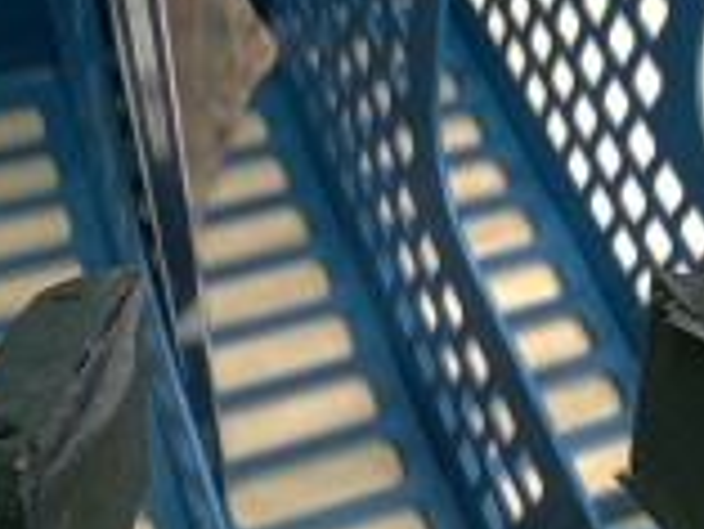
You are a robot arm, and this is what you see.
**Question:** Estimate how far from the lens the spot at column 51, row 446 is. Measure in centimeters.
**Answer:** 7.4 centimeters, roughly.

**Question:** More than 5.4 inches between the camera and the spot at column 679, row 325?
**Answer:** no

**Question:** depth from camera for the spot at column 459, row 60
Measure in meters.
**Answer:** Roughly 0.409 meters from the viewpoint.

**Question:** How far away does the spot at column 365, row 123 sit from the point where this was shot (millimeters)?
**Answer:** Depth: 311 millimeters.

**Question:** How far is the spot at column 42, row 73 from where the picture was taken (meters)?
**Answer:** Approximately 0.385 meters.

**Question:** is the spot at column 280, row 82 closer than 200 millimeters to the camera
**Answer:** no

